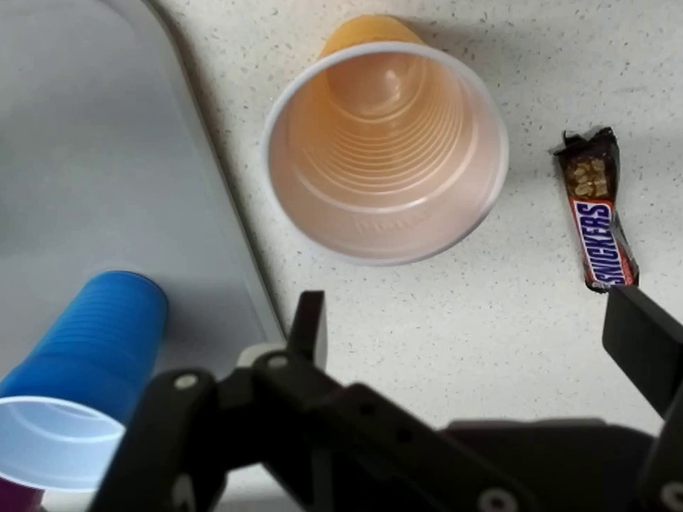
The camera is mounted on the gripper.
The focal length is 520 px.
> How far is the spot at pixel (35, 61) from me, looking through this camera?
About 0.283 meters
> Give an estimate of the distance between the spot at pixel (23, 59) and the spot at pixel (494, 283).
About 0.325 meters
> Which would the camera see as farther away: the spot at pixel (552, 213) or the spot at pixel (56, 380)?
The spot at pixel (552, 213)
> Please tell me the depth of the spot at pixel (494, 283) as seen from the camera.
About 0.383 meters
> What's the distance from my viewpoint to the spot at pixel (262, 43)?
About 0.278 meters
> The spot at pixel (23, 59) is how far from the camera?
About 0.282 meters
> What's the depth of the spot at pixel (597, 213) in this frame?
About 0.317 meters
